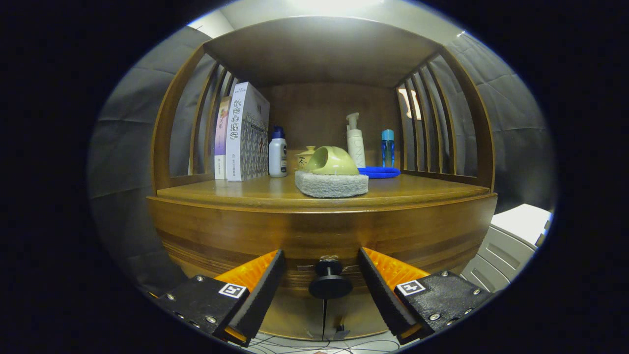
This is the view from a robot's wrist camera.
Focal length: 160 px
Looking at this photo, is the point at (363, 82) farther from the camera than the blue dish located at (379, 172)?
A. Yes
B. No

A

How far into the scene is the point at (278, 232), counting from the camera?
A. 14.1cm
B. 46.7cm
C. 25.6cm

A

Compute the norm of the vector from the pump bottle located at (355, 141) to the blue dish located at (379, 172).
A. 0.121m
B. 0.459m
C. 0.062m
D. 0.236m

A

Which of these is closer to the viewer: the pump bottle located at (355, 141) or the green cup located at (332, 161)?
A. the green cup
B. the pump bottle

A

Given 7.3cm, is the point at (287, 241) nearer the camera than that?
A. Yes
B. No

B

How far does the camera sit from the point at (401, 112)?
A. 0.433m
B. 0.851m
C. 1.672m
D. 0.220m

A

